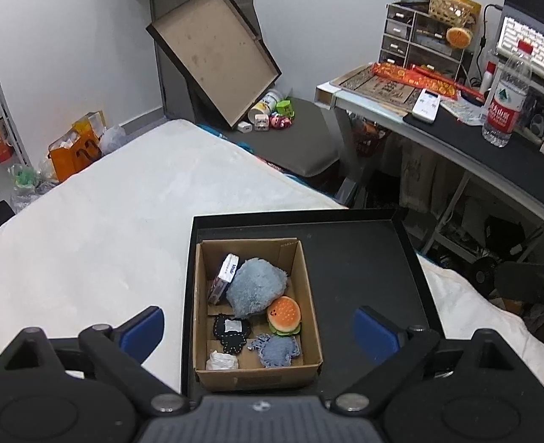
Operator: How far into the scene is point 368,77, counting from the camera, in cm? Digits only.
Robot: 62.7
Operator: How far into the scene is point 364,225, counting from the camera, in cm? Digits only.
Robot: 61.3
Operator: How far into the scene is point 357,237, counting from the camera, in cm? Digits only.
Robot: 59.0
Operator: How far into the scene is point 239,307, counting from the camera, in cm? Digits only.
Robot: 41.8
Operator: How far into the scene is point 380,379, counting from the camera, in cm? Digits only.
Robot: 6.6
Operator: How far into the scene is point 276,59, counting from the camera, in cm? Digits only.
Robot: 108.9
